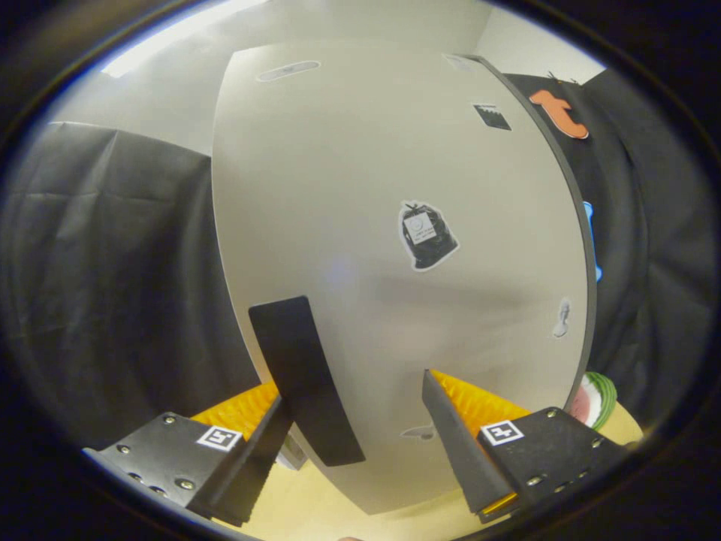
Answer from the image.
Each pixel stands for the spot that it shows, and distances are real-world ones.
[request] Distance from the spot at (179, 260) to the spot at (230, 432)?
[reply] about 78.7 cm
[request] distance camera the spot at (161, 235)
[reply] about 57.3 cm
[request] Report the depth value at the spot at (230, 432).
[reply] about 6.6 cm
